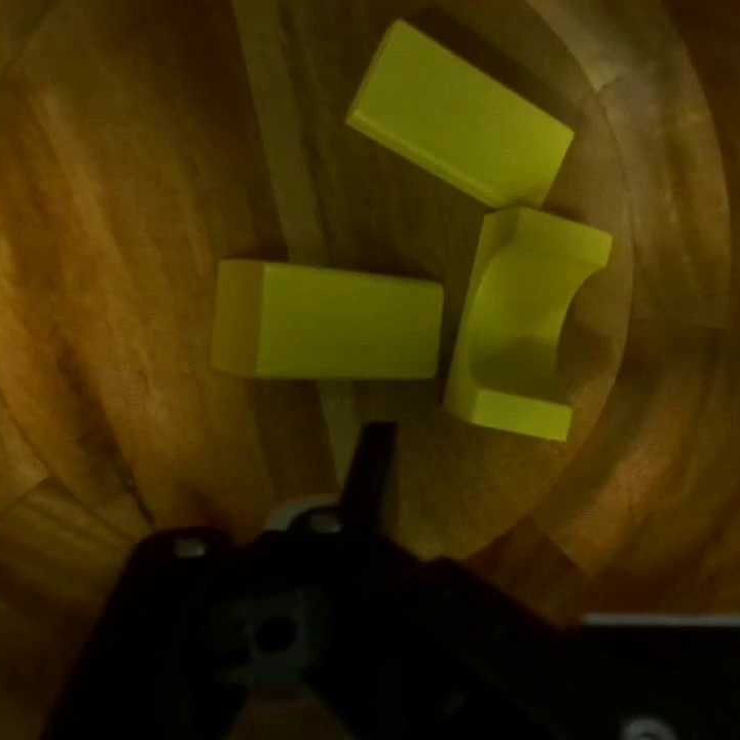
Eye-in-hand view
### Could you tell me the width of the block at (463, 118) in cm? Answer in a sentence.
The estimated width of the block at (463, 118) is 3.1 centimetres.

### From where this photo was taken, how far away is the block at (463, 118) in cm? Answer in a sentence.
The camera is separated from the block at (463, 118) by 20.7 centimetres.

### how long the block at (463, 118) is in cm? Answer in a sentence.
A ruler laid along the block at (463, 118) would read about 6.0 centimetres.

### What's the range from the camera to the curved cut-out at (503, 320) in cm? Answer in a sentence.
In camera coordinates, the curved cut-out at (503, 320) has a depth of 22.2 centimetres.

